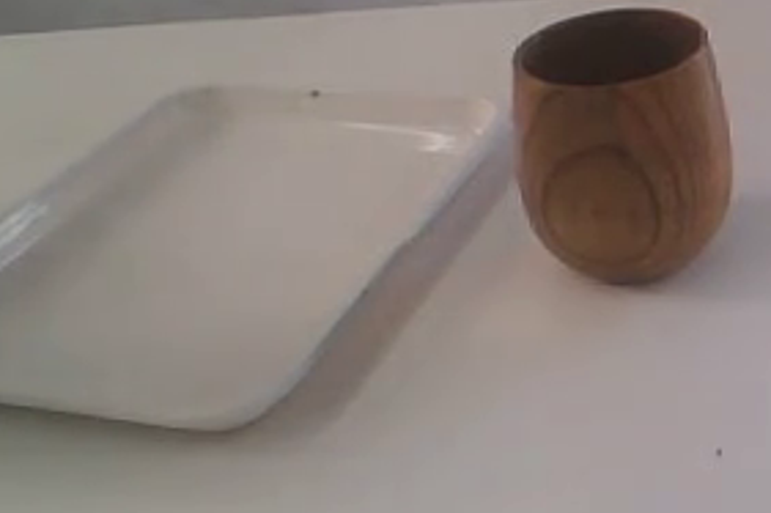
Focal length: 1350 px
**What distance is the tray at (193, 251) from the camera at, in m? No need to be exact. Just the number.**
0.55

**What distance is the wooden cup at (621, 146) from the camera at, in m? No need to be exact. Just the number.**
0.44

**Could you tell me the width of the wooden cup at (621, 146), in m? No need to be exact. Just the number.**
0.07

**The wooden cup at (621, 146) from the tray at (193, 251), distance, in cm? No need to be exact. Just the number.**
20

